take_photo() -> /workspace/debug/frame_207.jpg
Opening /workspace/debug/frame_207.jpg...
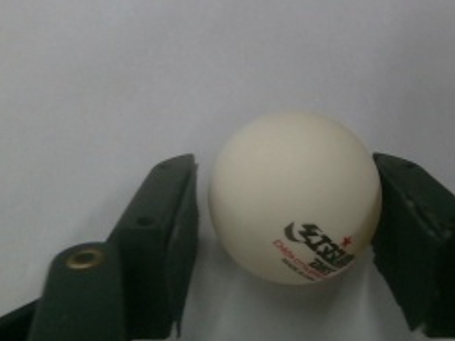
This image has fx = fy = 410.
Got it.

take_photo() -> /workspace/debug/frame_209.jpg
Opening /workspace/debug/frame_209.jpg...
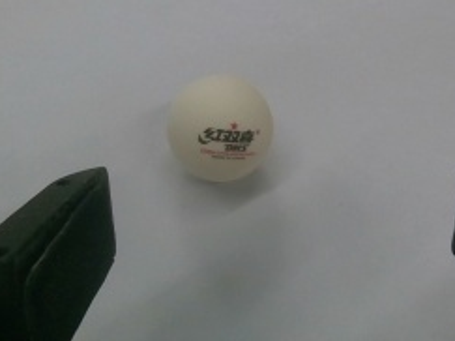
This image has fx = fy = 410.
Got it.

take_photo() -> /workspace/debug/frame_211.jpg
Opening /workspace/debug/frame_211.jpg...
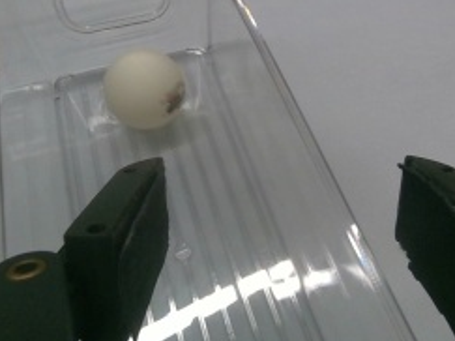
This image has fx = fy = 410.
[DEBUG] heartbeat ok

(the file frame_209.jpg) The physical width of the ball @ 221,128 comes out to 1.4 inches.
